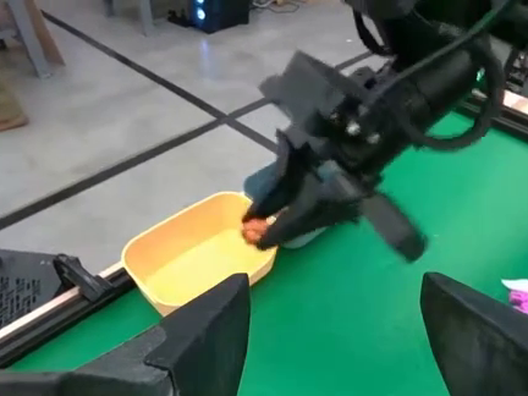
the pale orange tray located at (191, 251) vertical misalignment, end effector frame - 13 centimeters down
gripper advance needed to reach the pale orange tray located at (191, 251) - 33 centimeters
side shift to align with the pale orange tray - 14 centimeters left
